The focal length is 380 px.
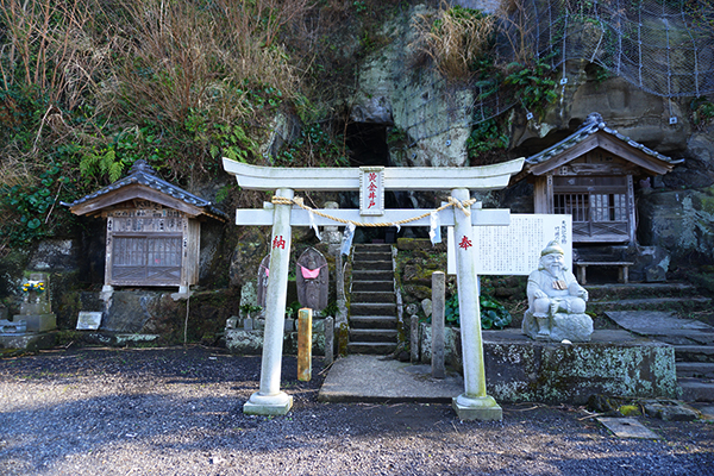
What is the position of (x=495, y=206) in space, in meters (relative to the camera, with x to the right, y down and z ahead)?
(4.31, -0.98, 11.70)

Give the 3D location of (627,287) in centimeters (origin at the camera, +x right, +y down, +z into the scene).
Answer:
(600, 109, 834)

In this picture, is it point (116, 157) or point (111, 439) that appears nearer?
point (111, 439)

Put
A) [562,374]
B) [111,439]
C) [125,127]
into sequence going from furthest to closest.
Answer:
1. [125,127]
2. [562,374]
3. [111,439]

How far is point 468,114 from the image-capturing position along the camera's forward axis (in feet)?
39.5

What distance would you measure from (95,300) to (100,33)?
8.38m

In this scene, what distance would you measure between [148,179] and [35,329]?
156 inches

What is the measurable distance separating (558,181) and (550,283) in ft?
17.8

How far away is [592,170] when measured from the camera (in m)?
9.70

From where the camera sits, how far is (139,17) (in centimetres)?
1070

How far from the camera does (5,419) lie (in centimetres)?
446

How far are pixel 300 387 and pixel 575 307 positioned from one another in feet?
13.7

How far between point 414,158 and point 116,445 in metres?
11.6

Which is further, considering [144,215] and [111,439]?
[144,215]

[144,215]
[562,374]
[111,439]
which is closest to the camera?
[111,439]

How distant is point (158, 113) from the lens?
10.3 meters

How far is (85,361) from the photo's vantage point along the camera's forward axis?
7113mm

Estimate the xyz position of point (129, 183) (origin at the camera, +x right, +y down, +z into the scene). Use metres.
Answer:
(-4.94, -1.17, 8.16)

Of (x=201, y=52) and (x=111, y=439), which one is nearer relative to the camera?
(x=111, y=439)

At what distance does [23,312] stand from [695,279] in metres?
14.9

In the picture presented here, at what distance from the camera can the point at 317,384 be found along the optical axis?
5.94m

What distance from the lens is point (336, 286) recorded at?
8.65 metres

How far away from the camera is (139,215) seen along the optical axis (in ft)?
28.4
